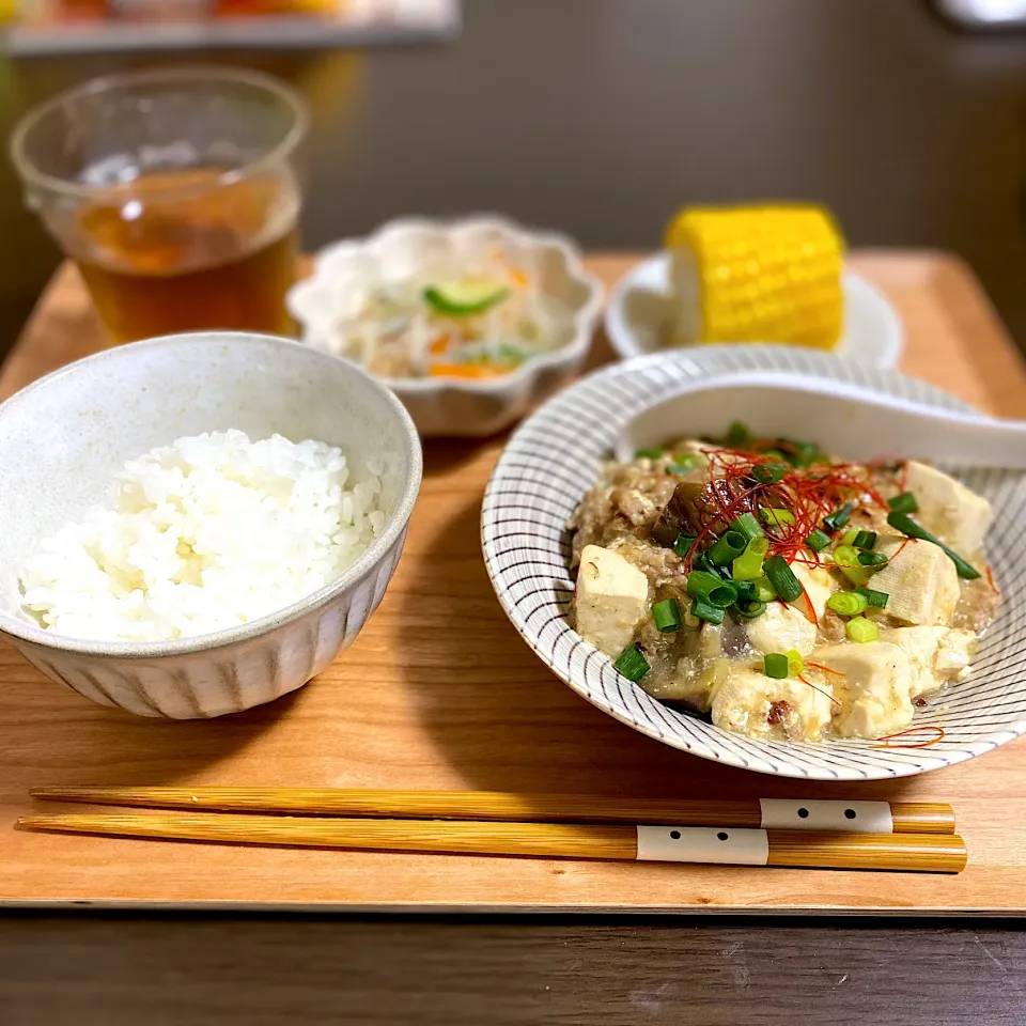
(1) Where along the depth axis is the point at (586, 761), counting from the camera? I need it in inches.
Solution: 14.3 in, roughly.
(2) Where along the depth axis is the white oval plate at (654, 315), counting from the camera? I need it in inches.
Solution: 19.4 in, roughly.
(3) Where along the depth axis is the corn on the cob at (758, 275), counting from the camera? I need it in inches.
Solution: 17.9 in, roughly.
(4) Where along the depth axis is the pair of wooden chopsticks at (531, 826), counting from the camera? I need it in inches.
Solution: 13.8 in, roughly.
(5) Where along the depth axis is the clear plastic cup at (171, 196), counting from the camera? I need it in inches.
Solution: 17.3 in, roughly.
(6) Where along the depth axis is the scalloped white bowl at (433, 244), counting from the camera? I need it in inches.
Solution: 19.3 in, roughly.
